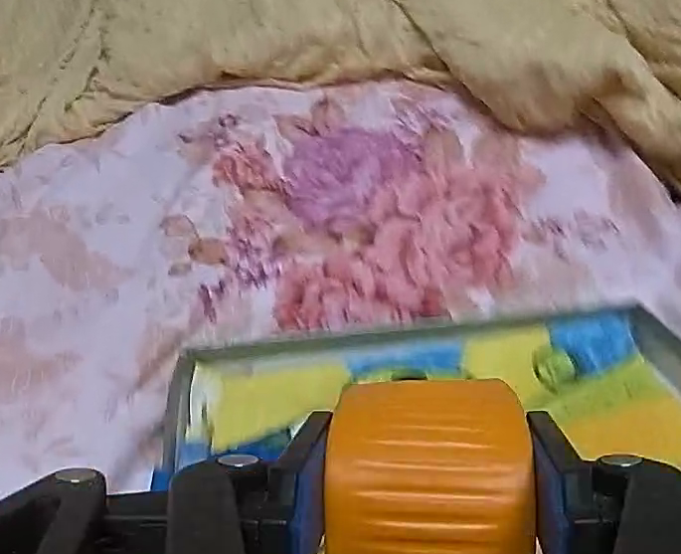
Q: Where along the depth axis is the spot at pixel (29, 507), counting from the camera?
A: Roughly 93 millimetres.
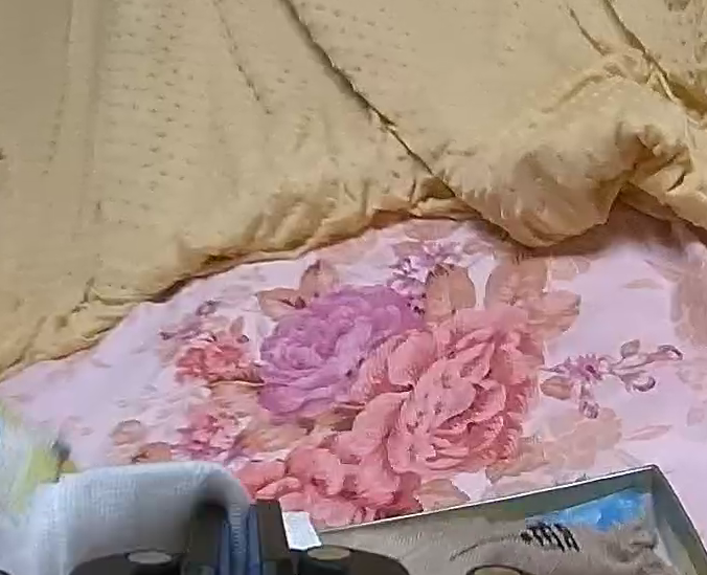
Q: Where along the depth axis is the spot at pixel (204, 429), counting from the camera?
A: Roughly 561 millimetres.
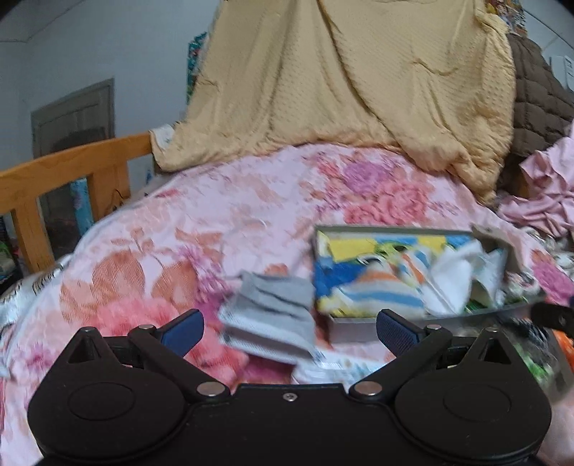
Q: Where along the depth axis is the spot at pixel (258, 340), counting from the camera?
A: Roughly 205 millimetres.
